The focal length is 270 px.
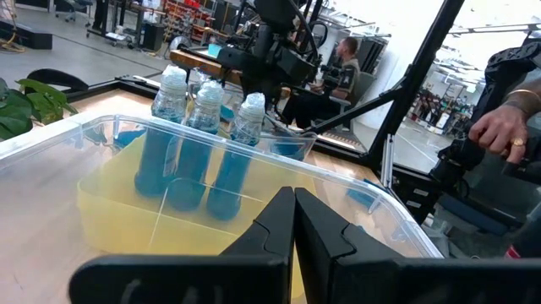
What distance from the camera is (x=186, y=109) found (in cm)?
35.2

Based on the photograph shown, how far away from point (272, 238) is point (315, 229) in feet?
0.045

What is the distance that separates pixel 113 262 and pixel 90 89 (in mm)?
794

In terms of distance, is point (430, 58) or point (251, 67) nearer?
point (251, 67)

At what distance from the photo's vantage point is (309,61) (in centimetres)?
46.1

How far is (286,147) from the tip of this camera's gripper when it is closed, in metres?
0.385

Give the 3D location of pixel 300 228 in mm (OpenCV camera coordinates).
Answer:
(9, 24, 87)

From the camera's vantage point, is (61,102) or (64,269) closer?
(64,269)

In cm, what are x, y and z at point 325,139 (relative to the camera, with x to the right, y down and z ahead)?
(18.1, -5.0, 94.6)

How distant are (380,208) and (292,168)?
8.1 cm

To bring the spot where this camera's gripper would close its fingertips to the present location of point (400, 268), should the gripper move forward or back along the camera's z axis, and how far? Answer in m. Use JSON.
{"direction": "back", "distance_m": 0.073}

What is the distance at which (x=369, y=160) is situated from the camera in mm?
901

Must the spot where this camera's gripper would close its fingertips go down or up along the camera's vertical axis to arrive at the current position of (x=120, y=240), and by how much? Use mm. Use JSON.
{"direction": "down", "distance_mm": 65}

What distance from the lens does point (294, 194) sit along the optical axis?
9.7 cm

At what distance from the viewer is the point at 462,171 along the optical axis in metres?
0.912

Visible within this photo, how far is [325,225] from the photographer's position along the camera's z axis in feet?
0.241

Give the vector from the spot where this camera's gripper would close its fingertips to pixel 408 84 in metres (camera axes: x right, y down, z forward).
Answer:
(0.358, -0.207, 0.626)

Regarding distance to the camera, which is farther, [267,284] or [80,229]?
[80,229]

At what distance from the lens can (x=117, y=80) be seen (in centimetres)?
80.4

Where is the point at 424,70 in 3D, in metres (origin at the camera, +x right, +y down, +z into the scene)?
(0.400, -0.220, 0.714)

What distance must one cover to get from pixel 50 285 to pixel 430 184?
1.024 m

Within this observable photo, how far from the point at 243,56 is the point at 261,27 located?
57 millimetres

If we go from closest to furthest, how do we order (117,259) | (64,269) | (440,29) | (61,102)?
(117,259), (64,269), (61,102), (440,29)

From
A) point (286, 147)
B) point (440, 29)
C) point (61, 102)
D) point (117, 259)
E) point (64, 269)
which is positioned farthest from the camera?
point (440, 29)

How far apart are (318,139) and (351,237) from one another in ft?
2.875

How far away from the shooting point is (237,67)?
446mm

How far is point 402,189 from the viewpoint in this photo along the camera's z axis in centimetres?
96.0
